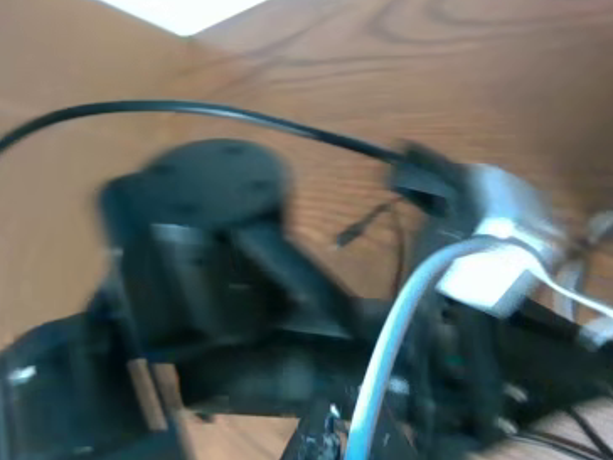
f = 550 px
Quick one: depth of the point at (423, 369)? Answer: 211 mm
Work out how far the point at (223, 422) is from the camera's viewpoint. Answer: 711 mm
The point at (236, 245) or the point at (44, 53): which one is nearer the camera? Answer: the point at (236, 245)
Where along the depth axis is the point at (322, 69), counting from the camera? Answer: 677 mm
